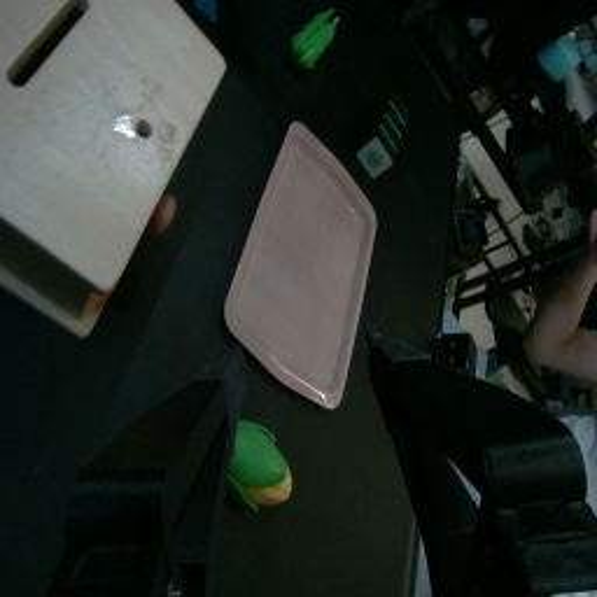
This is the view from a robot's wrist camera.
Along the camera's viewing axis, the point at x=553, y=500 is 7 centimeters out.
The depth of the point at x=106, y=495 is 7 centimeters.
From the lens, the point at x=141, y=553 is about 7 centimeters away.
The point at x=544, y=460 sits 7 centimeters from the camera.
